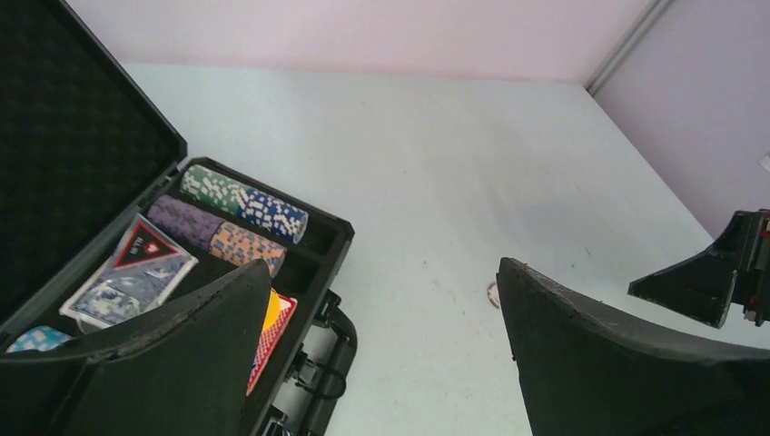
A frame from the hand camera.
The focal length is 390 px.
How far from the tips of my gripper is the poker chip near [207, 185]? 33.5cm
